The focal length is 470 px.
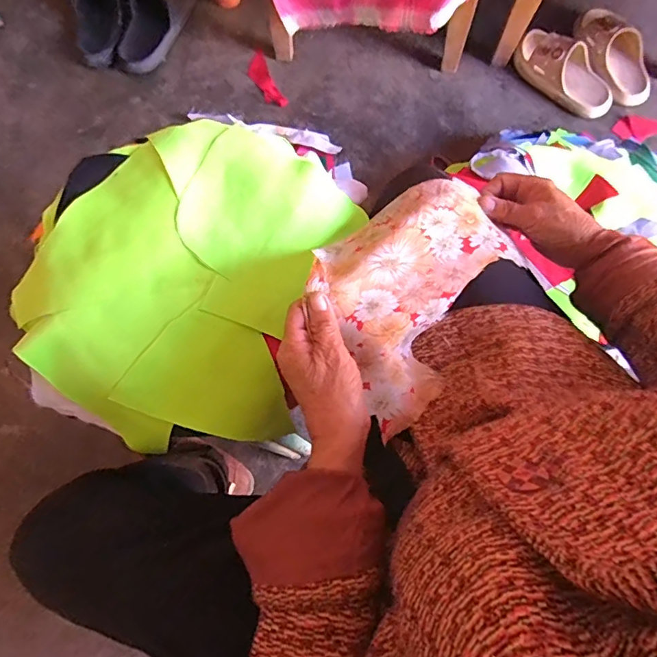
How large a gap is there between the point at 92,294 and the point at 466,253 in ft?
1.13

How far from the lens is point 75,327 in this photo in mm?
423

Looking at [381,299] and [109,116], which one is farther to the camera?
[109,116]

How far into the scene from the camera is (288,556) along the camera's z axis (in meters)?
0.31

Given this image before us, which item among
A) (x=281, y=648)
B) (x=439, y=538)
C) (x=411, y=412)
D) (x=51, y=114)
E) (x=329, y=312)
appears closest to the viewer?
(x=439, y=538)

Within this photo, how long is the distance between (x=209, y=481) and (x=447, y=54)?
36.68 inches

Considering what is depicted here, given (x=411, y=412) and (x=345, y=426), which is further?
(x=411, y=412)

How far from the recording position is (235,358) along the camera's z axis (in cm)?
41.6

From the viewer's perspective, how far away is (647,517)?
8.31 inches

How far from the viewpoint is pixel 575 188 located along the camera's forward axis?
2.603 feet

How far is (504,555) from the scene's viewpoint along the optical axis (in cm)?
20.9

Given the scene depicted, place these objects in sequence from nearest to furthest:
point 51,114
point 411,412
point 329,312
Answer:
1. point 329,312
2. point 411,412
3. point 51,114

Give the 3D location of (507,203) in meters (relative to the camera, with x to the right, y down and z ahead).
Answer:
(0.174, -0.122, 0.461)

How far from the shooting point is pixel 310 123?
96.5 centimetres

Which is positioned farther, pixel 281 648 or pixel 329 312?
pixel 329 312

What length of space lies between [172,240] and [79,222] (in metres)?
0.10

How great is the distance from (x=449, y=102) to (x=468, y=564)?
0.97 m

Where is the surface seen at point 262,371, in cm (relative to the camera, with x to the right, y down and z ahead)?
(-5.9, 3.9, 41.9)

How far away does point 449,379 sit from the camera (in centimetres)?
41.8

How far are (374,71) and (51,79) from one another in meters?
0.68

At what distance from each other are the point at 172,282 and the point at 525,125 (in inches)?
33.16

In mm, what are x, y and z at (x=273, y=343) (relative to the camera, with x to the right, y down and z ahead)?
(-49, 14, 420)

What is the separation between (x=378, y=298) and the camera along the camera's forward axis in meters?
0.40
